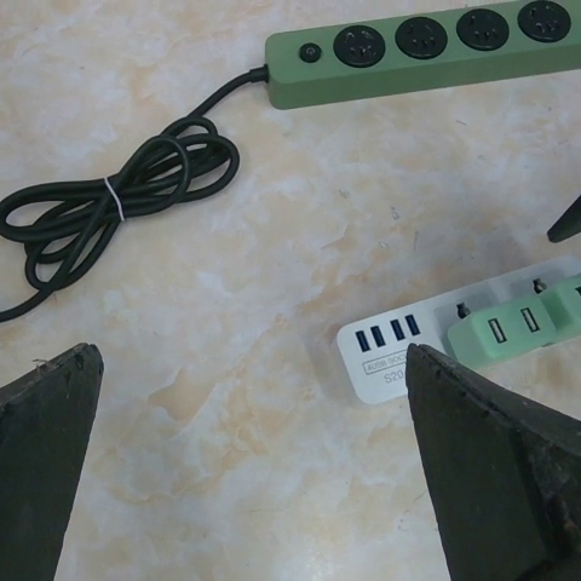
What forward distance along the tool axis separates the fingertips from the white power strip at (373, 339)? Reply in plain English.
93 millimeters forward.
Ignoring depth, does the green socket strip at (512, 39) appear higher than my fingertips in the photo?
Yes.
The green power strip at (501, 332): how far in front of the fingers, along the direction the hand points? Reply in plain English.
Roughly 68 millimeters.
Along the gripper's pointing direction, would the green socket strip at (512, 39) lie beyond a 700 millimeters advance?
no
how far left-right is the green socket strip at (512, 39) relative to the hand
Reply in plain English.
185 millimeters right, roughly.
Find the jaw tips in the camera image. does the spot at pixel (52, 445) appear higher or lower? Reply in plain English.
The spot at pixel (52, 445) is lower in the camera image.
